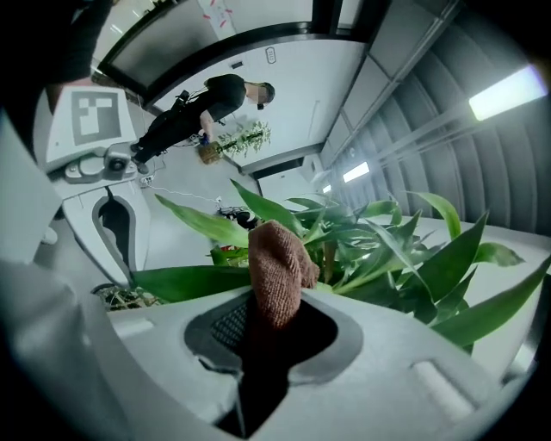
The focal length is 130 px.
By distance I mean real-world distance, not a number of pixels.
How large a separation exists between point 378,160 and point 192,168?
11.209 ft

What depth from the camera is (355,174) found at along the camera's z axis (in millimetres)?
2430

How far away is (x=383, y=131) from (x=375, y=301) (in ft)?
8.858

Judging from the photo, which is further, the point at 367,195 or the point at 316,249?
the point at 367,195

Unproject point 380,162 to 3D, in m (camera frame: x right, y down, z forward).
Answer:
(1.880, -1.057, 1.876)

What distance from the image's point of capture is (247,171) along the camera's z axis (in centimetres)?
426.9

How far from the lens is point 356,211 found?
0.329 metres

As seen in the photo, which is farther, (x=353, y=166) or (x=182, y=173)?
(x=353, y=166)

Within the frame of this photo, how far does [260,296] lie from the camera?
77mm

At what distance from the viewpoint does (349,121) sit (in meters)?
1.924

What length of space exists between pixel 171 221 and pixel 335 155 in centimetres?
386.1

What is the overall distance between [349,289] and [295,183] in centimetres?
512.8

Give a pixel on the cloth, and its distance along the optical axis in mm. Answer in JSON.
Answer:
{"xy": [277, 270], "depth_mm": 83}

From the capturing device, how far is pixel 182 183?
69.56 inches

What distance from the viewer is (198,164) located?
88.44 inches

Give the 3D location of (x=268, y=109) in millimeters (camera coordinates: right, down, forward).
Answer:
(-175, -2114, 2037)

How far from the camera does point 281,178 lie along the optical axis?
5.007 metres

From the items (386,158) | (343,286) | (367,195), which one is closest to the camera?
(343,286)
